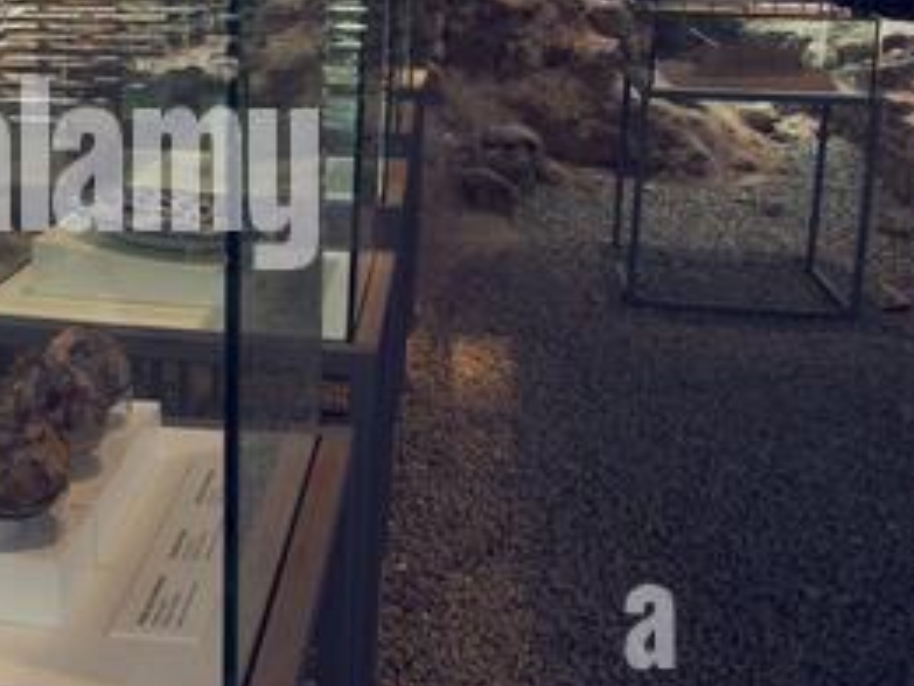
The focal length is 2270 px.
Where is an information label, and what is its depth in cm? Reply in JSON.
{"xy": [180, 565], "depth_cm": 193.0}
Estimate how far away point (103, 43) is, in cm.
228.1
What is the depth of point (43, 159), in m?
2.44
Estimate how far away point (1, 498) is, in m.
1.88
